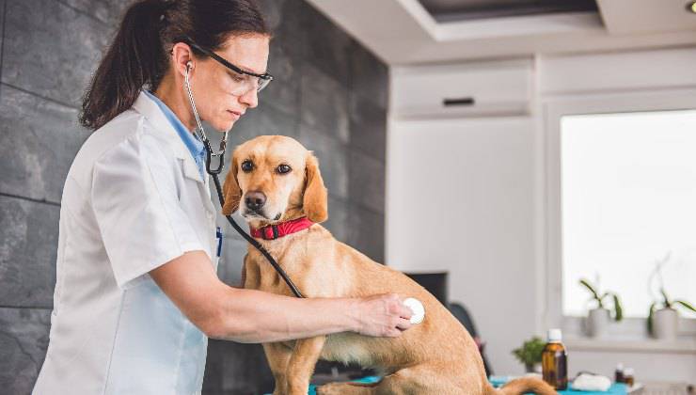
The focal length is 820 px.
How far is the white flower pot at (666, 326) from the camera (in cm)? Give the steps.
Edges: (665, 308), (665, 340)
Physical size ≈ 19.4 cm
Size in pixels = 340 - 308 = 32 px
Distance from the camera = focal length · physical size / size in pixels = 820 · 19.4 / 32 = 497.1 cm
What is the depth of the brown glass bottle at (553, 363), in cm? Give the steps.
Edges: (555, 328), (556, 389)
Physical size ≈ 21.1 cm
Size in pixels = √((556 - 555)² + (389 - 328)²) = 61 px
Distance from the camera = focal length · physical size / size in pixels = 820 · 21.1 / 61 = 283.6 cm
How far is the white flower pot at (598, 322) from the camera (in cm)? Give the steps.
Edges: (598, 308), (598, 337)
Physical size ≈ 18.4 cm
Size in pixels = 337 - 308 = 29 px
Distance from the camera = focal length · physical size / size in pixels = 820 · 18.4 / 29 = 520.3 cm
